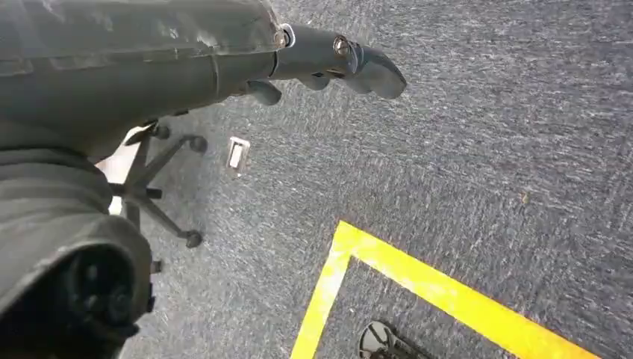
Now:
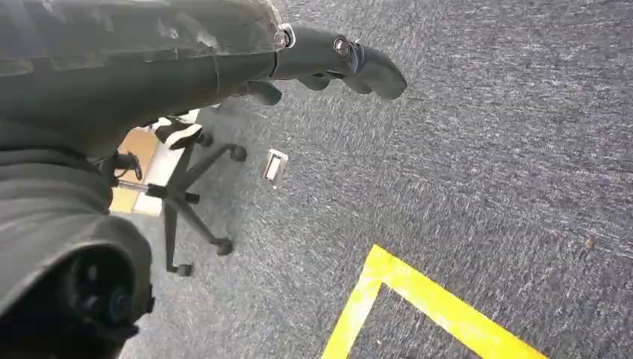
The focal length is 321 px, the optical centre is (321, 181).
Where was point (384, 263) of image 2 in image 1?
[351, 237]
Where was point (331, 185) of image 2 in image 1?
[294, 167]
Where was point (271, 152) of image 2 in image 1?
[232, 140]
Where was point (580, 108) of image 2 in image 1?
[514, 79]
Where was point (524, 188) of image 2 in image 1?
[471, 155]
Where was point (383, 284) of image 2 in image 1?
[352, 256]
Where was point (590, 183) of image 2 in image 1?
[524, 146]
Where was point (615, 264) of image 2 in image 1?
[546, 214]
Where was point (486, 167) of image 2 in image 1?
[437, 139]
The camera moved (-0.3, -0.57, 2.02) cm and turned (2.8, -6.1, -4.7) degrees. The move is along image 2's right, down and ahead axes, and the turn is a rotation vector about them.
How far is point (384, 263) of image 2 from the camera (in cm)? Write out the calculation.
In image 1: (351, 237)
Lens distortion: small
Corrected for the turn = (351, 237) rotated by (-2.8, 6.1, 4.7) degrees = (381, 258)
Disparity in y = 258 - 263 = -5 px, too small to triangulate
Estimated depth ≈ 65.0 cm
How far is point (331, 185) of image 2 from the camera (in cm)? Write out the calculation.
In image 1: (294, 167)
Lens distortion: small
Corrected for the turn = (294, 167) rotated by (-2.8, 6.1, 4.7) degrees = (329, 182)
Disparity in y = 182 - 185 = -3 px, too small to triangulate
Estimated depth ≈ 81.0 cm
